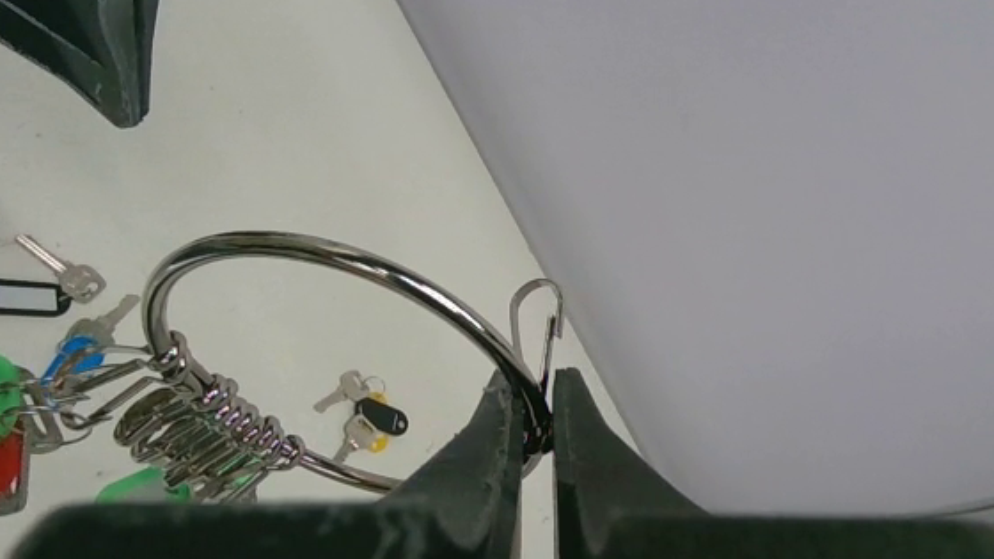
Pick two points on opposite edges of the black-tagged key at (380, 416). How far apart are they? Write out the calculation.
True size ≈ 4.6 cm
Endpoints: (356, 406), (407, 428)
Size in pixels = √((407 − 356)² + (428 − 406)²) = 56 px
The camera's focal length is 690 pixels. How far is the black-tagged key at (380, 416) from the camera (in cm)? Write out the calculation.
Depth = focal length × true size / size in pixels = 690 × 4.6 / 56 = 56.7 cm
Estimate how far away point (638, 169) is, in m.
0.760
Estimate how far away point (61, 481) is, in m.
0.379
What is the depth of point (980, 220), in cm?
62.4
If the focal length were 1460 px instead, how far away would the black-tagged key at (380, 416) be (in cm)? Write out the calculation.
Depth = focal length × true size / size in pixels = 1460 × 4.6 / 56 = 119.9 cm
